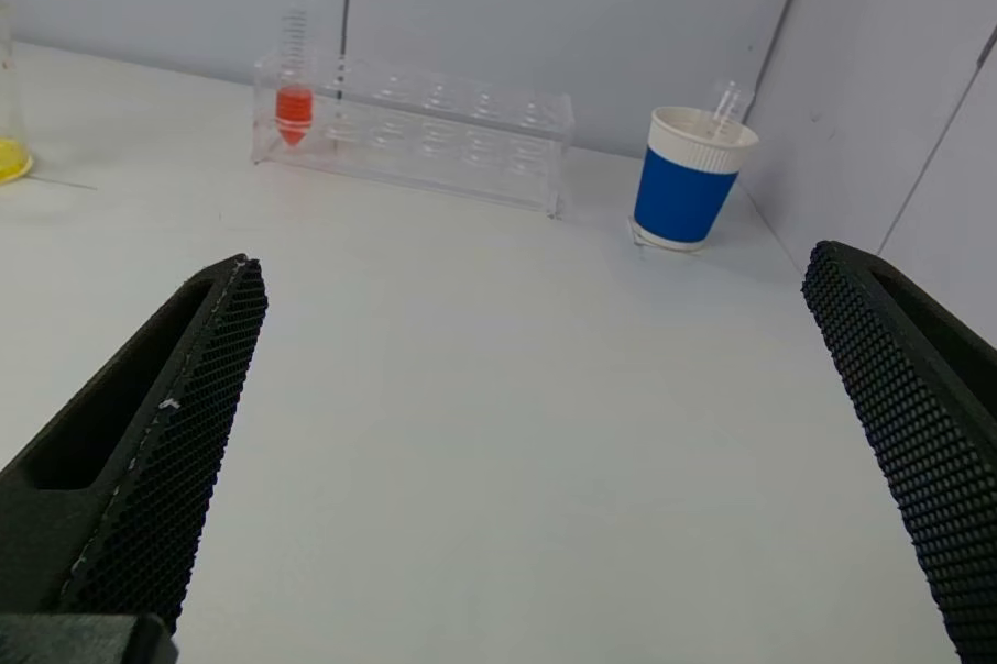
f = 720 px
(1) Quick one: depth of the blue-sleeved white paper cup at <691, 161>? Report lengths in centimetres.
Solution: 49.7 centimetres
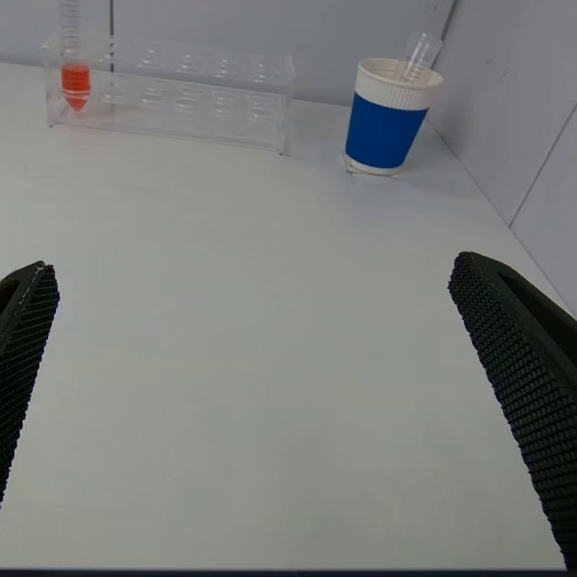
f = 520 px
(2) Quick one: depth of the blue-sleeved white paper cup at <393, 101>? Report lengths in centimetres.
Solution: 45.4 centimetres
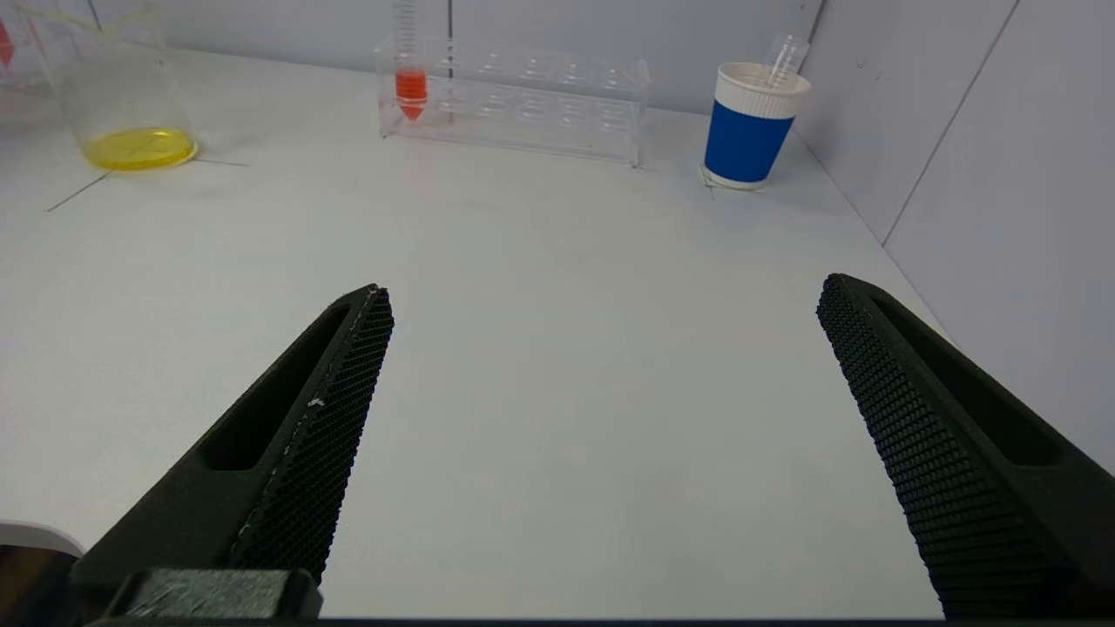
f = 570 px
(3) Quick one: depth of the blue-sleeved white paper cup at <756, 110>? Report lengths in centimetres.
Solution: 45.4 centimetres
